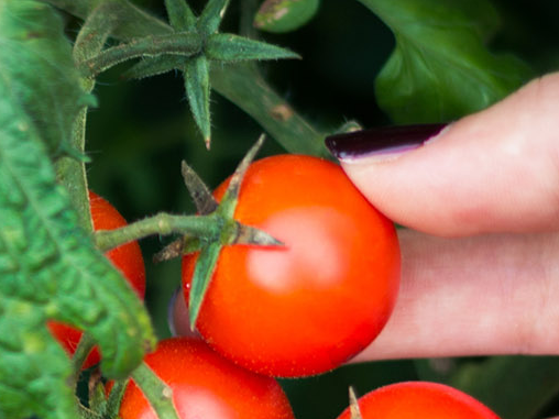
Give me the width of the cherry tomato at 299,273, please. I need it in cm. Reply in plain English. I'd estimate 3 centimetres.
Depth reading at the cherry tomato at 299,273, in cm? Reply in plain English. Looks like 23 centimetres.
